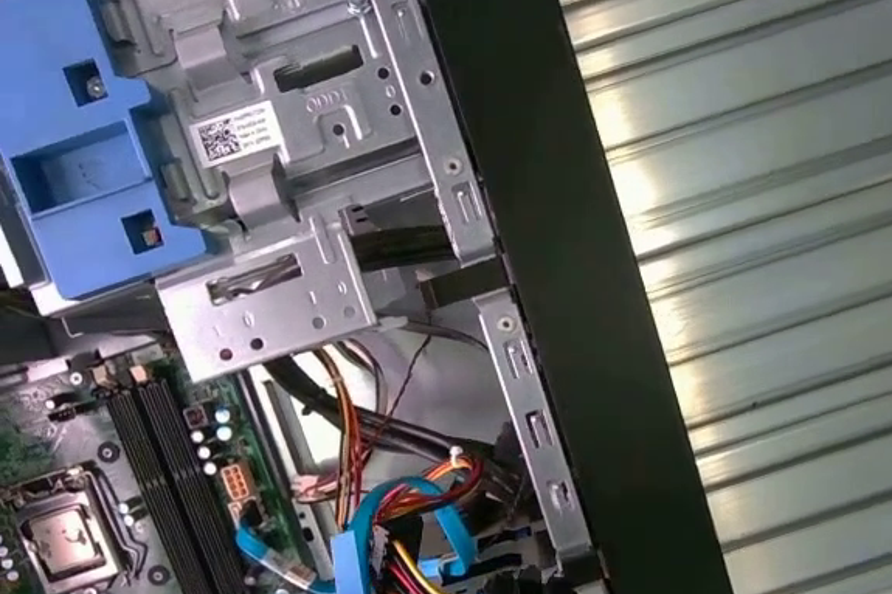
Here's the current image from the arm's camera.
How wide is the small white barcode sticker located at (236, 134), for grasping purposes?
1.3cm
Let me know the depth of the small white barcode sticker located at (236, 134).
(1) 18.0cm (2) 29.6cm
1
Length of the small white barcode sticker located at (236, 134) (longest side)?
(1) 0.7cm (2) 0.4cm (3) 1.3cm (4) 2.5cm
4
